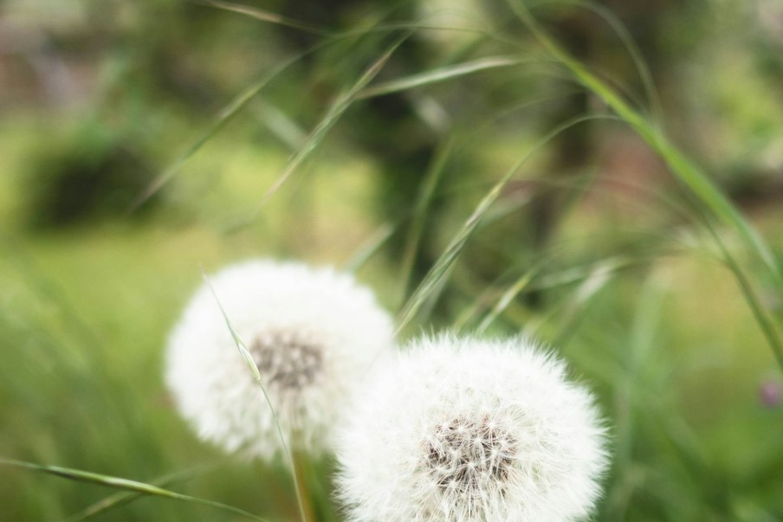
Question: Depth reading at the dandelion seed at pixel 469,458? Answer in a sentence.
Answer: It's 15.6 centimeters away.

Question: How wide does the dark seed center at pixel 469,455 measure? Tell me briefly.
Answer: Probably around 1.5 centimeters.

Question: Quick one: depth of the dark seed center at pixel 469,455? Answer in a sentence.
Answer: I'd say 15.6 centimeters.

